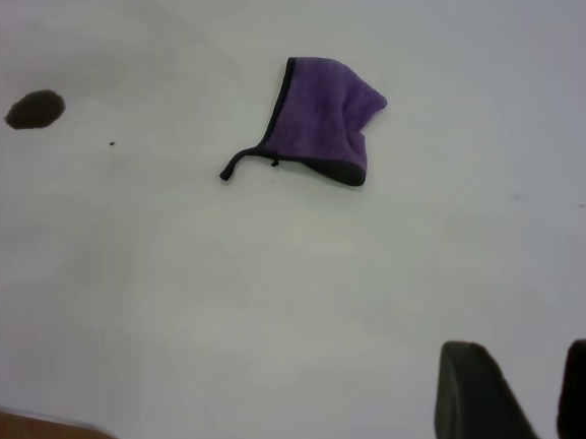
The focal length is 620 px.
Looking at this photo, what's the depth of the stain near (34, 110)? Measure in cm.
The depth is 57.5 centimeters.
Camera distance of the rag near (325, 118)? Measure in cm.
About 57.1 centimeters from the camera.
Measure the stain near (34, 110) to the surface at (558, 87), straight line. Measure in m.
Roughly 0.511 meters.
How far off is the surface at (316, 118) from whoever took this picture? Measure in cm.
57.3 centimeters.
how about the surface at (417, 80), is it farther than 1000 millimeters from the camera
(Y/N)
N
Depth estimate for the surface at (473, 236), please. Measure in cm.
Close to 54.2 centimeters.
